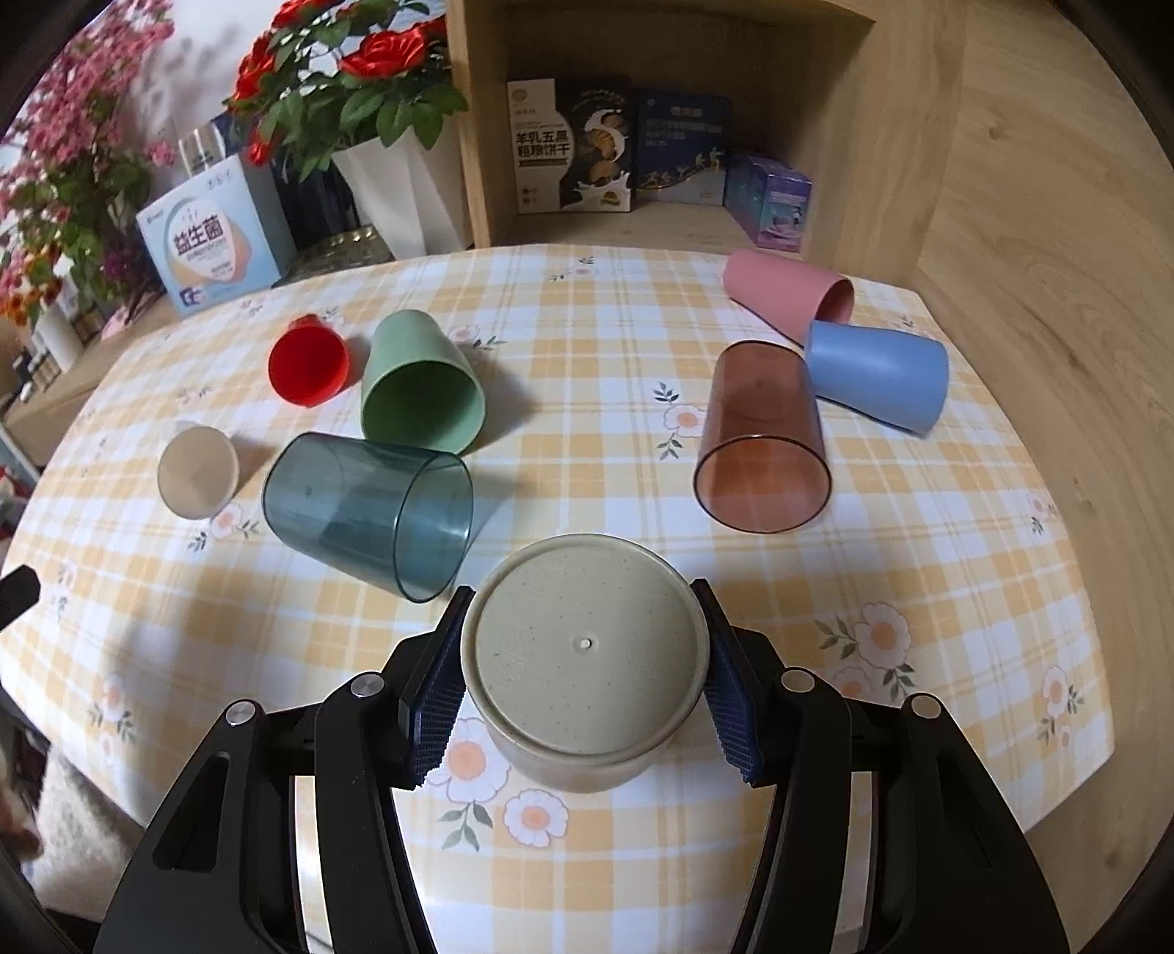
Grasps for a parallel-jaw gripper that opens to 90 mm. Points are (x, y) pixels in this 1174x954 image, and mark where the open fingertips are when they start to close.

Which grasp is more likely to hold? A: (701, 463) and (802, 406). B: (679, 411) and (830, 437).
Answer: B

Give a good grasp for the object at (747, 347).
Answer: [[682, 413], [828, 451]]

